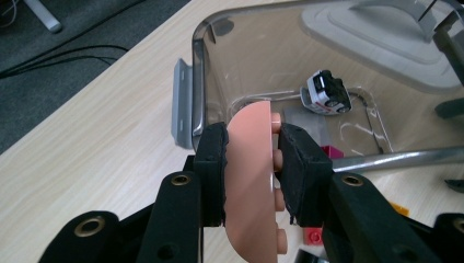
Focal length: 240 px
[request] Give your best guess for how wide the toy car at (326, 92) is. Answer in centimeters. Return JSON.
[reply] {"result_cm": 6.0}
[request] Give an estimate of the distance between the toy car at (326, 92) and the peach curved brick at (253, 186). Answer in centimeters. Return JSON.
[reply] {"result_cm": 20.3}
